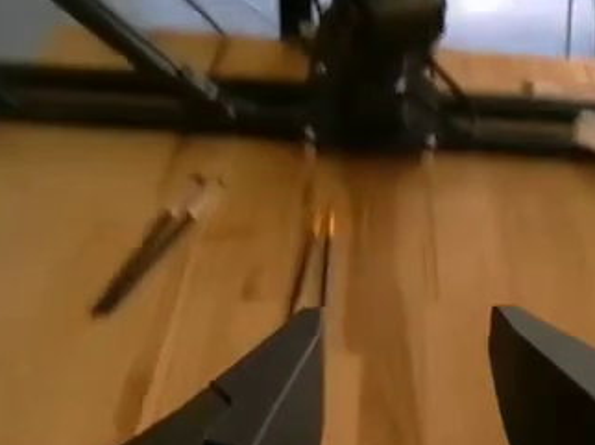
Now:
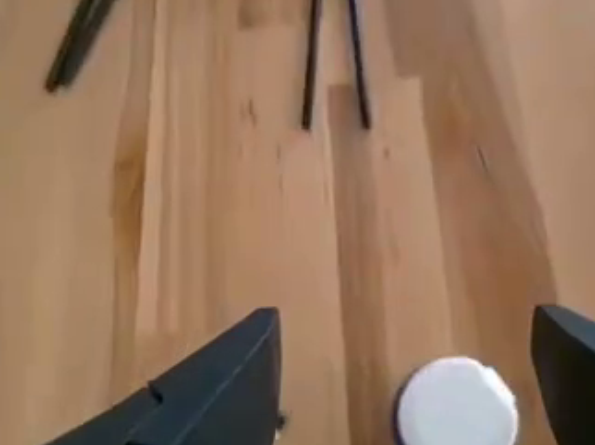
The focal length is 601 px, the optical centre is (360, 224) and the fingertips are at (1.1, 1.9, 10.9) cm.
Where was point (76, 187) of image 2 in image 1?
[93, 393]
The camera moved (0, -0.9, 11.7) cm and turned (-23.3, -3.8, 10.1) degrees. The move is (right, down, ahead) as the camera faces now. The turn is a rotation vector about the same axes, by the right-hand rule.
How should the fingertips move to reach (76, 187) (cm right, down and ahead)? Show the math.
Match in image 1: (93, 393)
Lens distortion: small
Without the rotation = (93, 393) rotated by (23.3, 3.8, -10.1) degrees = (160, 182)
Parallax in x = 160 - 76 = 84 px
Pixels from centre = 160 - 360 = -200 px
Depth = (focal length * move right - pixels from centre * move ahead) / parallax = (601 * 0 - (-200) * 11.7) / 84 = (0 - (-2340)) / 84 = 2340 / 84 = 27.9 cm
Right of the camera = (x - centre x) * depth / focal length = (76 - 360) * 27.9 / 601 = -13.2 cm
Down from the camera = (y - centre y) * depth / focal length = (187 - 224) * 27.9 / 601 = -1.7 cm
From the fingertips = (right, down, depth) - fingertips = (-13.2, -1.7, 27.9) - (1.1, 1.9, 10.9) = (-14.3, -3.6, 17.0) cm
Between the fingers? no
